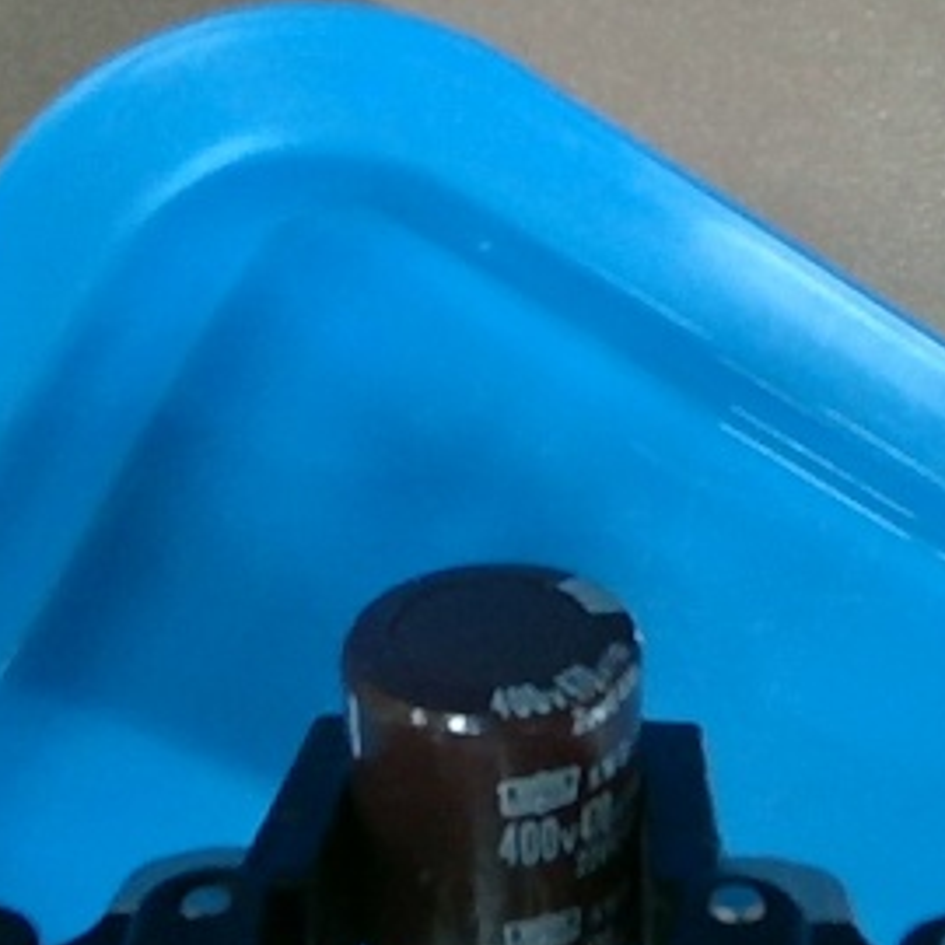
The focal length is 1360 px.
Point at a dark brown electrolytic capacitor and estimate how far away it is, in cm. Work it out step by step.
Position in the image: (495, 754)
Edge pixels: (362, 833), (638, 833)
Size in the image = 638 − 362 = 276 px
Physical size ≈ 2.7 cm
Depth = focal length × physical size ÷ size in the image = 1360 × 2.7 ÷ 276 = 13.3 cm
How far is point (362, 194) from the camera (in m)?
0.15
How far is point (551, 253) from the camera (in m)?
0.14
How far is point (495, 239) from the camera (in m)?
0.15
